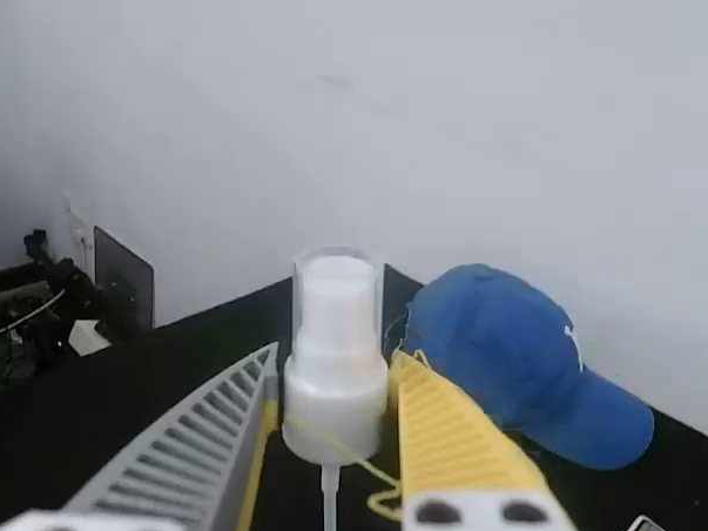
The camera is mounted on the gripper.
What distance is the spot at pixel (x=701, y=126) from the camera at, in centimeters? Estimated at 47 centimeters.
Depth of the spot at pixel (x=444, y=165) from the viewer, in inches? 26 inches.
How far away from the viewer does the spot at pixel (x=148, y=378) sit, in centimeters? 54 centimeters or so.
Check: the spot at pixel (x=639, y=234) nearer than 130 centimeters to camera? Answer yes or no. Yes.
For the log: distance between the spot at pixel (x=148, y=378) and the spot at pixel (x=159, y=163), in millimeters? Approximately 645 millimeters.
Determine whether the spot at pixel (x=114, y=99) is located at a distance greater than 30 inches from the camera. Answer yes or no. Yes.
